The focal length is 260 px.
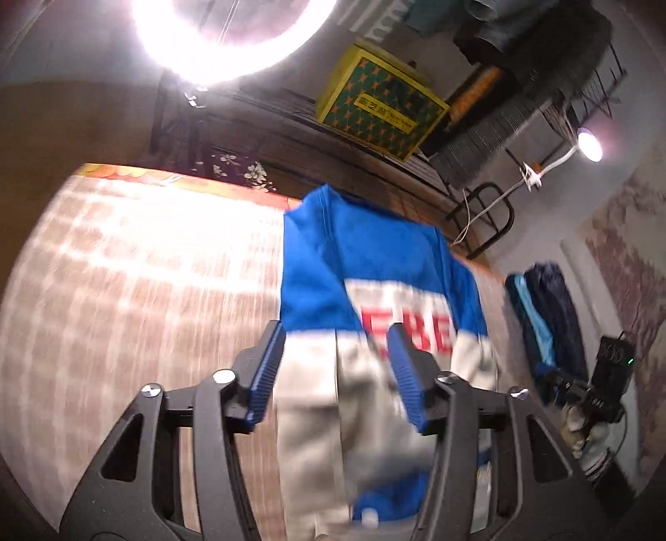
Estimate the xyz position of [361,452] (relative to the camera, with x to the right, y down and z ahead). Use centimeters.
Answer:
(1.9, 13.2, 14.2)

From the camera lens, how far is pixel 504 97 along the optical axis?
1.672ft

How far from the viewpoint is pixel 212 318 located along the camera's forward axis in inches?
7.63

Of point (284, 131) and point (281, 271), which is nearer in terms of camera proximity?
point (281, 271)

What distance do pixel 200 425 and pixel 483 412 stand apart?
0.09 metres

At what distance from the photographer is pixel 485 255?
4.729ft

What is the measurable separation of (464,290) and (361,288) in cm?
18.4

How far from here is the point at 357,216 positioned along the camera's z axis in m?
0.34

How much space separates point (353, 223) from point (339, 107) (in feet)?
1.60

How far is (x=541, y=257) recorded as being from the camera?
106.3cm

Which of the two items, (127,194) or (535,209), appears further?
(535,209)

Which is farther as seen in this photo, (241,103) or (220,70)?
(241,103)

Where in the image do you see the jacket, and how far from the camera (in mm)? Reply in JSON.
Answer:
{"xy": [374, 299], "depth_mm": 277}

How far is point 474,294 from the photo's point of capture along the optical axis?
1.140ft

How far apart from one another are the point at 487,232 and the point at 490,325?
970 mm

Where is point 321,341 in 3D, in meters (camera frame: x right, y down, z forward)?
(-0.010, 0.059, 0.186)

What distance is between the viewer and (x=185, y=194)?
24.6 centimetres

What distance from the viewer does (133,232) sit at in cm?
18.9
